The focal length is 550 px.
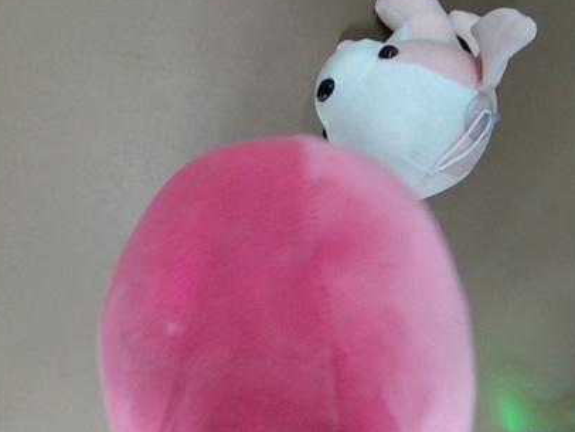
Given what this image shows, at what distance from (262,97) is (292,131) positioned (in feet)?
0.141

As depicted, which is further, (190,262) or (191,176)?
(191,176)

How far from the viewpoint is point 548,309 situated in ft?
2.183

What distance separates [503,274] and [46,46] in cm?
51.8

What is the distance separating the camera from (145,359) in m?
0.174

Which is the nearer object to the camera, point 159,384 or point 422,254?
point 159,384

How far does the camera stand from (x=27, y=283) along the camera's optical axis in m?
0.634

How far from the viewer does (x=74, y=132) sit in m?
0.507

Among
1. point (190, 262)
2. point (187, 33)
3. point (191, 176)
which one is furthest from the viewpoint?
point (187, 33)

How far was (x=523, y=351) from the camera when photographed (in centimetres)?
71.6

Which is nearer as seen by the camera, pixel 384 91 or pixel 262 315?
pixel 262 315

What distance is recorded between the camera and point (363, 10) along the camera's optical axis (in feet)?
1.460

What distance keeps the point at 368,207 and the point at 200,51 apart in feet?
1.026

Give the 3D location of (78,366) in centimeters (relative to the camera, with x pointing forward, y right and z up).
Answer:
(73.7, -29.5, -21.2)

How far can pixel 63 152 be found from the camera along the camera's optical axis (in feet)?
1.708

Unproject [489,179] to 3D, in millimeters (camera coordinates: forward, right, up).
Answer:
(549, 192, 34)

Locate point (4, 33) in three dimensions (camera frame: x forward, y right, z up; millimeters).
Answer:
(446, -236, 153)

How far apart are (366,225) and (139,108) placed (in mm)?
355

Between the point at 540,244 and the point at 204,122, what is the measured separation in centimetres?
37.3

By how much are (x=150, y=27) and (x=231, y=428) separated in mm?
376

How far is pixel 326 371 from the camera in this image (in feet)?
0.532

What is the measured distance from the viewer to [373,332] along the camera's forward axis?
17.4 centimetres

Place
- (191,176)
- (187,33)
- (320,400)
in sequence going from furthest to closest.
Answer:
(187,33)
(191,176)
(320,400)
